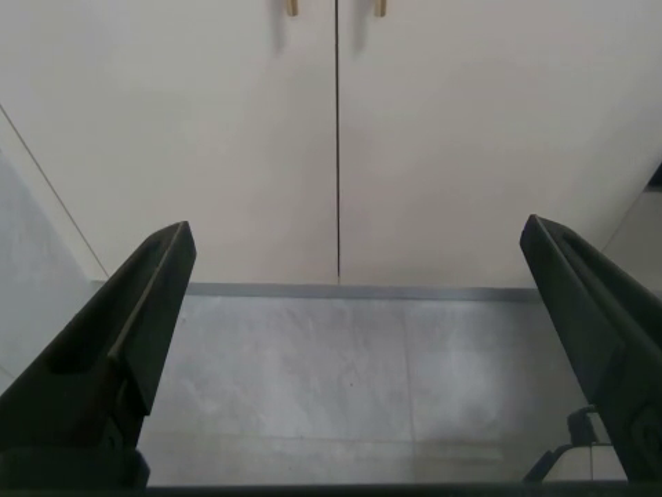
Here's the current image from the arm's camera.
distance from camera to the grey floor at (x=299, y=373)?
Approx. 746 millimeters.

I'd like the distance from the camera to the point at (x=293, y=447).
Approx. 669 millimeters.

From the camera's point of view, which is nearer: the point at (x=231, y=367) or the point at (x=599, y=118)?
The point at (x=599, y=118).

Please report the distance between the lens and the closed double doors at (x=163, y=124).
Approx. 529 millimeters.

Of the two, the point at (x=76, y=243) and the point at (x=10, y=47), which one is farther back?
The point at (x=76, y=243).

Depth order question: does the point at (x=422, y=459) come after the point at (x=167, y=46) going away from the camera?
Yes.

